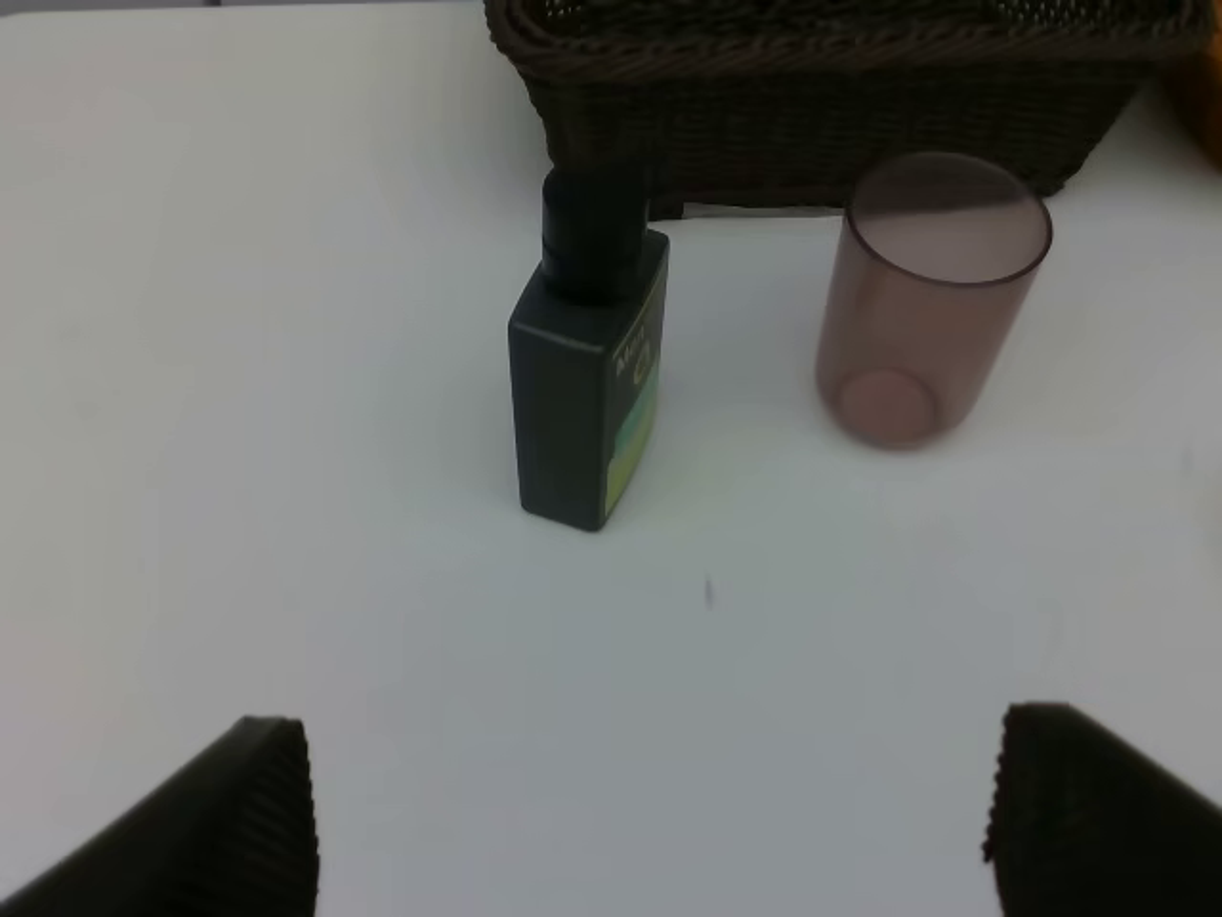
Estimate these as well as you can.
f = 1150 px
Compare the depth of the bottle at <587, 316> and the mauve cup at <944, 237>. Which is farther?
mauve cup
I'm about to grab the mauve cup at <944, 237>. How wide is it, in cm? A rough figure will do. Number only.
6
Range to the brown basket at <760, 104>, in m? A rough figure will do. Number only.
0.47
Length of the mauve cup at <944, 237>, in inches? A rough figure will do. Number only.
4
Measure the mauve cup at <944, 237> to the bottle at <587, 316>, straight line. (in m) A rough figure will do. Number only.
0.15
